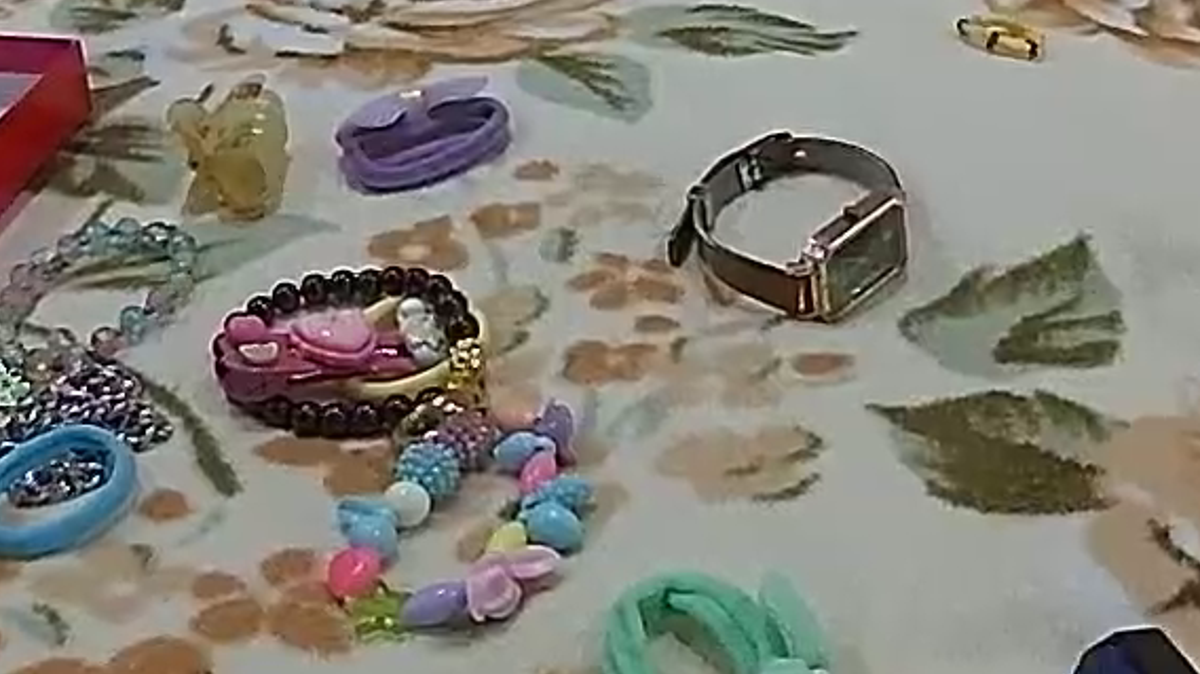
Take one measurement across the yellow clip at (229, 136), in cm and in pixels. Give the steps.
Real size ~ 4.1 cm
Edge pixels: (222, 88), (242, 220)
Size in the image = sqrt((242 - 222)**2 + (220 - 88)**2) = 134 px
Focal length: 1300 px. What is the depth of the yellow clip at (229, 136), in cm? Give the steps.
Distance from the camera = focal length * real size / size in the image = 1300 * 4.1 / 134 = 39.8 cm
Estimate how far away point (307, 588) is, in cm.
25.0
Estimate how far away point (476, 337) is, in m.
0.311
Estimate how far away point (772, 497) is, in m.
0.258
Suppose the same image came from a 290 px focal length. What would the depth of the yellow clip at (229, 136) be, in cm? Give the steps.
Distance from the camera = focal length * real size / size in the image = 290 * 4.1 / 134 = 8.9 cm
